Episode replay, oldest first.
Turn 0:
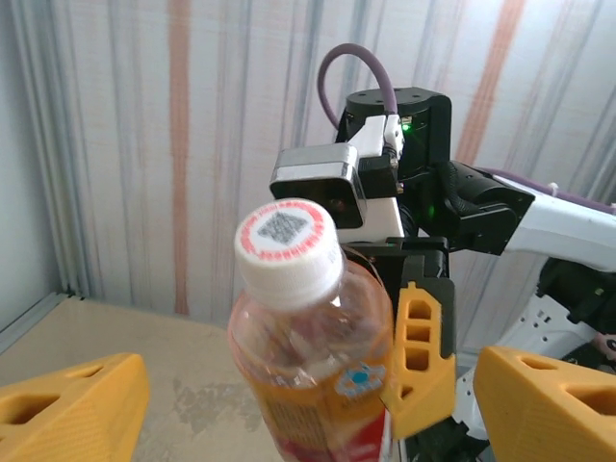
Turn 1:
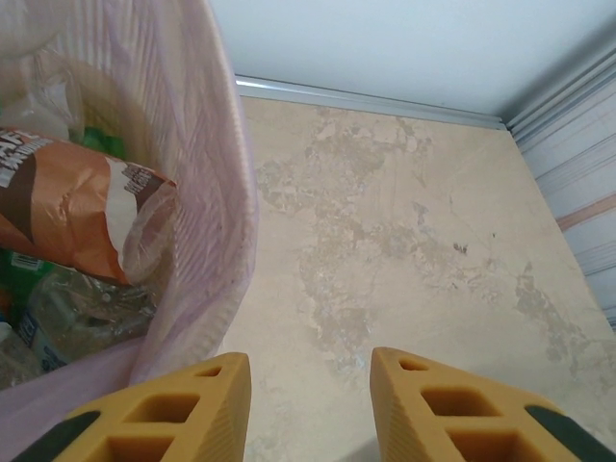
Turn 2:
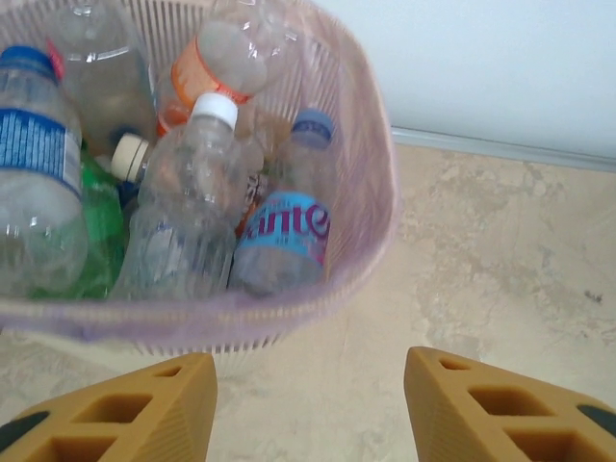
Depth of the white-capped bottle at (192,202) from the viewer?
21.3 cm.
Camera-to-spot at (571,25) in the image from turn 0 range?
57.0 cm.
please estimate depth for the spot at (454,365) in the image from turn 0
15.7 cm.
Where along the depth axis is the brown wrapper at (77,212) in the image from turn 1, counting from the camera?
15.3 cm.
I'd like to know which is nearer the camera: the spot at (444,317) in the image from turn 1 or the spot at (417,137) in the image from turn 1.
The spot at (444,317) in the image from turn 1.
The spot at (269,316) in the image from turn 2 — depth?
15.3 cm.
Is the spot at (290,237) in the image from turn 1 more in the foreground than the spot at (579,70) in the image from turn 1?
Yes.
